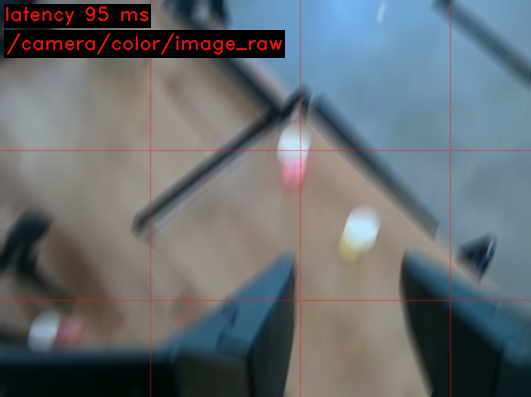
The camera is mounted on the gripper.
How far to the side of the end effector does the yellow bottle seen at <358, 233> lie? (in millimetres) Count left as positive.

-20

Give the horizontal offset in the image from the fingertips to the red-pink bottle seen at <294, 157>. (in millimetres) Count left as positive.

+32

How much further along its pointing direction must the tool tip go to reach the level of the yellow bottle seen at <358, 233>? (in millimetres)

177

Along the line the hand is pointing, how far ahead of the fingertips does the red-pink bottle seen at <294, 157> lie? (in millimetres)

213

